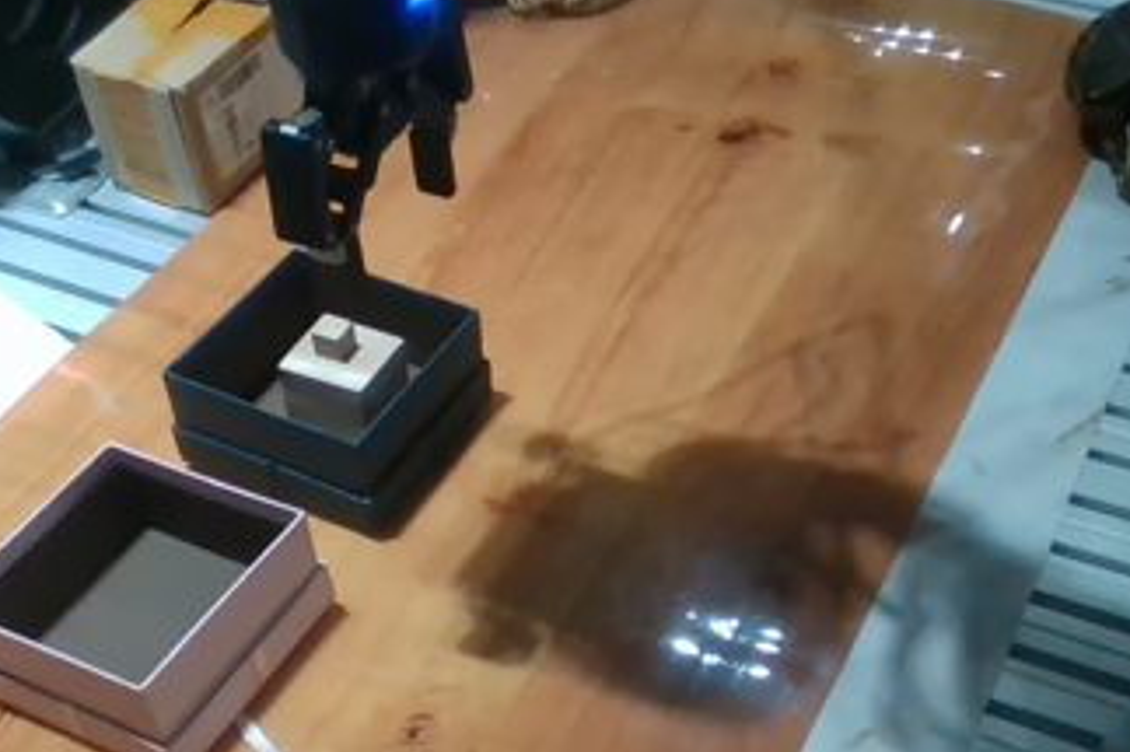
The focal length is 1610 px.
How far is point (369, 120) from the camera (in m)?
0.756
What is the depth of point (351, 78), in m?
0.737
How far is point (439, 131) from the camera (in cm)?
83.2
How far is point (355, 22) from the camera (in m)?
0.707
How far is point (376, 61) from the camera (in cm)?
72.3
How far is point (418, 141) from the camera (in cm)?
84.2
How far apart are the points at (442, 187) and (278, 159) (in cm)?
14.0
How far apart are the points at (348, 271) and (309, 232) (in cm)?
4.2
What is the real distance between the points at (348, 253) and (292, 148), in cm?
7.3
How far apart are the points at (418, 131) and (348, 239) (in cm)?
9.3
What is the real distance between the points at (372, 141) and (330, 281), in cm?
7.5
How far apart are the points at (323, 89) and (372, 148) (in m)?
0.039
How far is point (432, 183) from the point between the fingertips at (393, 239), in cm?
4.4
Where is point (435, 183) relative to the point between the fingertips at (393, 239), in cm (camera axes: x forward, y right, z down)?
2.0, 2.0, -3.4
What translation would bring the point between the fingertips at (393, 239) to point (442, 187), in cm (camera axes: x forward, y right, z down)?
1.9, 2.4, -3.2
